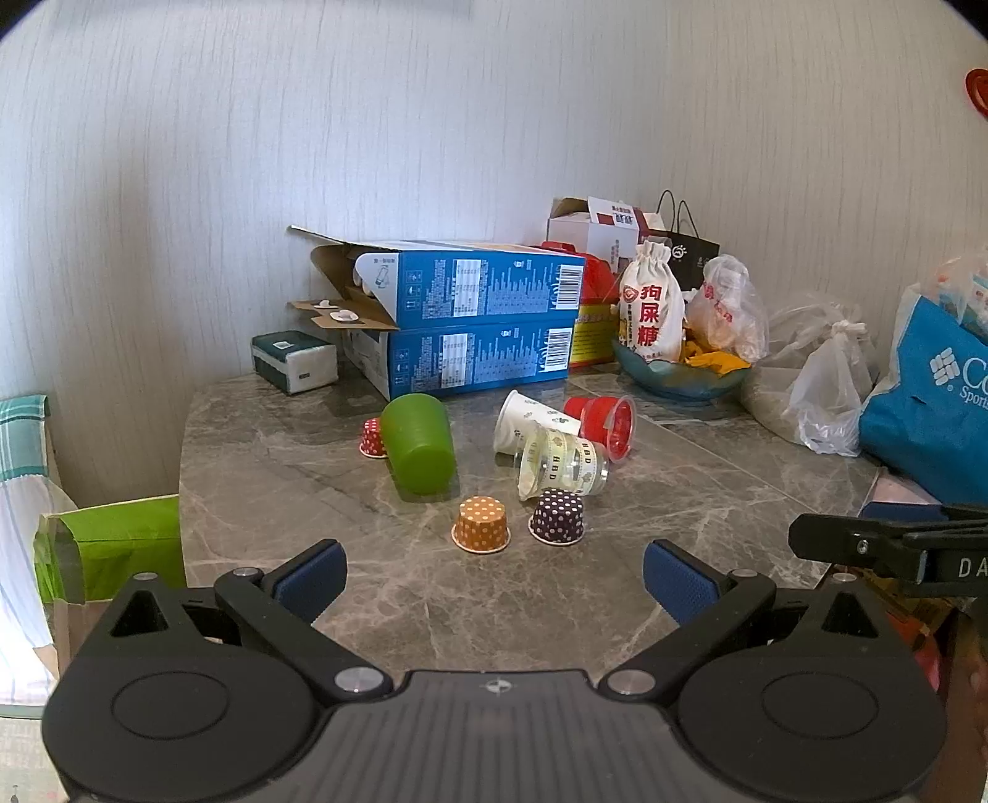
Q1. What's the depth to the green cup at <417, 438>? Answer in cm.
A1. The green cup at <417, 438> sits about 41.1 cm away.

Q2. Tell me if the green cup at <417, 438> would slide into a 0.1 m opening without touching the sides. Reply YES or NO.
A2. YES

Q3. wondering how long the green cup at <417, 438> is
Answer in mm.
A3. It comes to about 101 mm.

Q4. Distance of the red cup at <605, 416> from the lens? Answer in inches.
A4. 18.6 in.

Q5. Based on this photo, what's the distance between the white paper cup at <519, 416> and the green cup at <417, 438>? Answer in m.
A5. That's roughly 0.112 m.

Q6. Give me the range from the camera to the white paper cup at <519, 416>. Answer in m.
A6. It's 0.465 m away.

